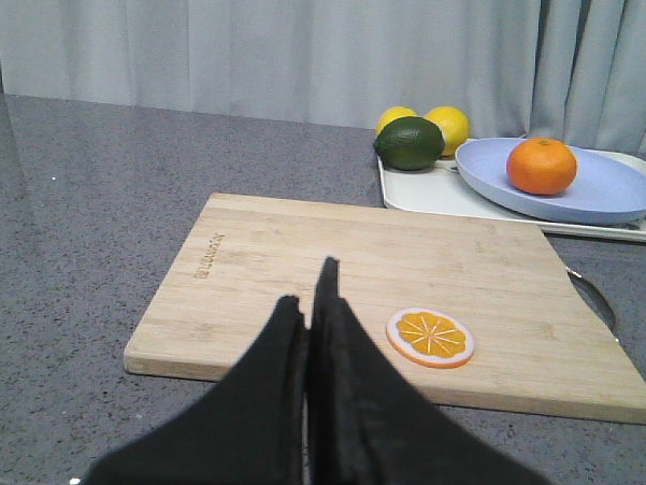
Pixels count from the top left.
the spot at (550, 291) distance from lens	43 cm.
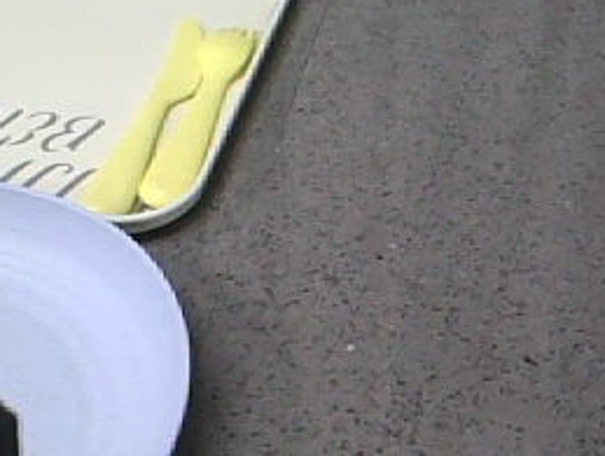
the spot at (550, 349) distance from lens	44 cm.
